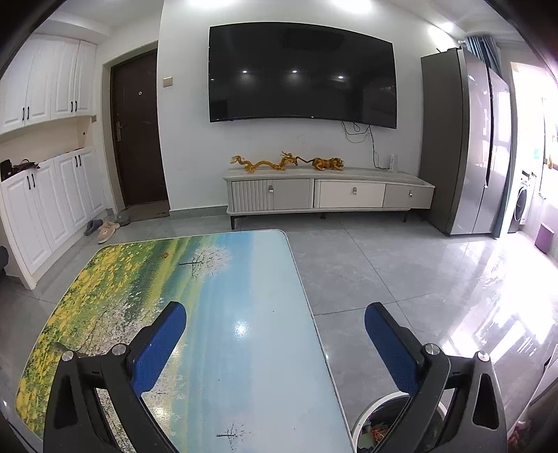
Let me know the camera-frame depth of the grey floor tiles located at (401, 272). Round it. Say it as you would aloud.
one hundred eleven centimetres

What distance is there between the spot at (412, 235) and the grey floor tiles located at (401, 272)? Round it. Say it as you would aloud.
fifty-nine centimetres

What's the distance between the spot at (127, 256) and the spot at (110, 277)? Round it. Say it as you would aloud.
nine centimetres

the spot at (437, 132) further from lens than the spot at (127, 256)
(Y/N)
Y

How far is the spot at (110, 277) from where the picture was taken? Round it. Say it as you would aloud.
forty centimetres

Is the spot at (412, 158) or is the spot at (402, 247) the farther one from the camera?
the spot at (412, 158)

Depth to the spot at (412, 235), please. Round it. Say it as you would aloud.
one hundred fifty centimetres

